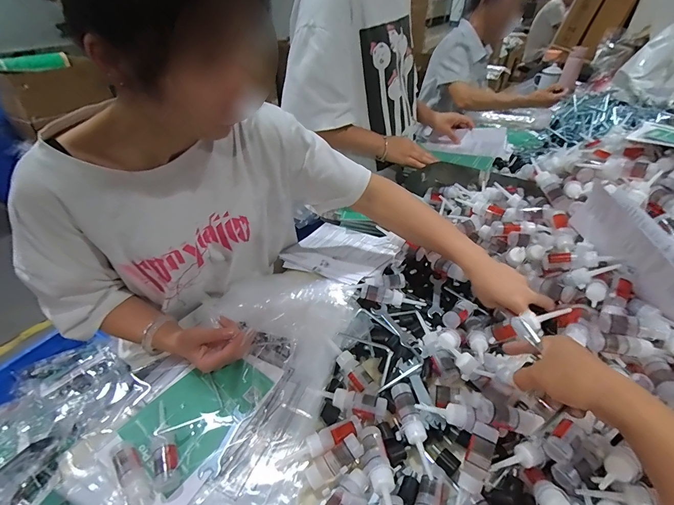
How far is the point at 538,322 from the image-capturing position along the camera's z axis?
46.1 centimetres

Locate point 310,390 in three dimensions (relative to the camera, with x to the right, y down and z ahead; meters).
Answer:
(-0.038, 0.193, 0.483)

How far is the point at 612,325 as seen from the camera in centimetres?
47.1

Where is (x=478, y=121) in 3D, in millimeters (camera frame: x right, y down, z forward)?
(532, -492, 1302)

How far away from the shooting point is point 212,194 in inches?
22.34

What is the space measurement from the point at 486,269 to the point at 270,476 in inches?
16.37

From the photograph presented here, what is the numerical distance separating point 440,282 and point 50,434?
36.07 inches

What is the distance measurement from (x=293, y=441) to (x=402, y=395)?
0.487 ft

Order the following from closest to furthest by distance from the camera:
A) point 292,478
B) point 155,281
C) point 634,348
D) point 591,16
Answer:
point 292,478
point 634,348
point 155,281
point 591,16

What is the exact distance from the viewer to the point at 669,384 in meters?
0.421

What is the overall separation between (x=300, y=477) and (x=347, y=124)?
0.653m

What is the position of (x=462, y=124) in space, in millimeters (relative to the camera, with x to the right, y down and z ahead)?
(362, -368, 997)

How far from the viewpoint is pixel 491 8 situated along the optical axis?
1320mm

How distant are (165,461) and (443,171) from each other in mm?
737

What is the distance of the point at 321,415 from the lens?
1.502 ft

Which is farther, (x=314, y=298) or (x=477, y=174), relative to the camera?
(x=477, y=174)

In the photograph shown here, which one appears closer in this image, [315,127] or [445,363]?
[445,363]

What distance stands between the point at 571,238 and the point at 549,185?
0.119 m

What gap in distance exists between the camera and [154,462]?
41.4cm

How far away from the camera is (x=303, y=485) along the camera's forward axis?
399mm

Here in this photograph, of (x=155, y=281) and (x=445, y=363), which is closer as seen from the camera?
(x=445, y=363)

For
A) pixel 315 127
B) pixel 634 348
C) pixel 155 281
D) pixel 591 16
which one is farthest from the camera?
pixel 591 16

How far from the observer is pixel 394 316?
0.579 meters
